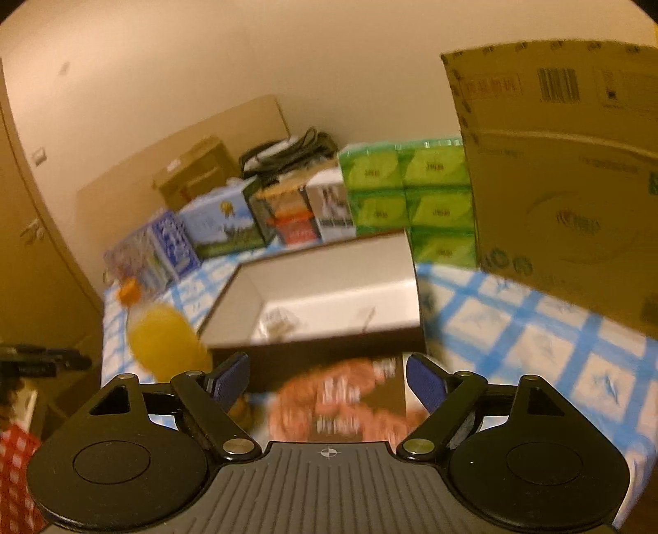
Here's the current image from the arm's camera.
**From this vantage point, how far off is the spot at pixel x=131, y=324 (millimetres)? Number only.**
316

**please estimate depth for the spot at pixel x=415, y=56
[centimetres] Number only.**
86.5

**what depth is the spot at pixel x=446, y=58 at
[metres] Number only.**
0.338

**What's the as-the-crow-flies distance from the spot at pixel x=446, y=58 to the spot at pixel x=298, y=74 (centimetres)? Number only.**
138.6

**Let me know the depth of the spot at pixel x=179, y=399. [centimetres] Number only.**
7.8

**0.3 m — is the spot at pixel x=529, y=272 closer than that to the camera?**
no

